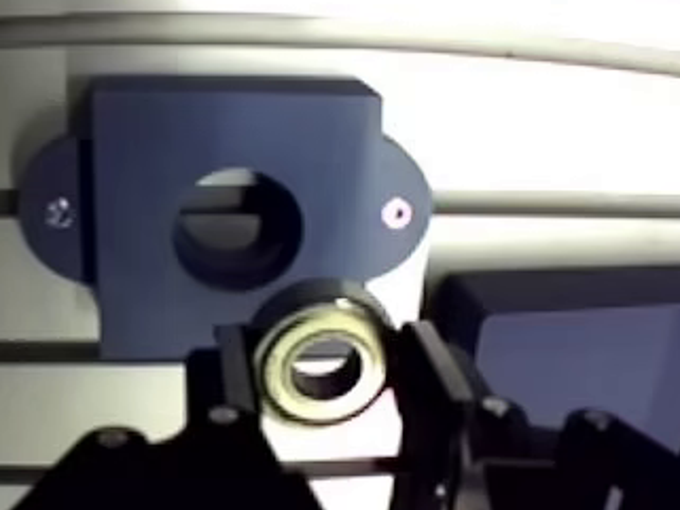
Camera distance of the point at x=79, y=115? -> It's roughly 216 millimeters from the lens.
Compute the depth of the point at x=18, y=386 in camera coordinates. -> Looks like 243 millimeters.
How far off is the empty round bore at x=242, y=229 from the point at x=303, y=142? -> Around 42 millimeters, point to point.
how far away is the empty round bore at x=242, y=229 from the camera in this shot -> Roughly 240 millimeters from the viewpoint.
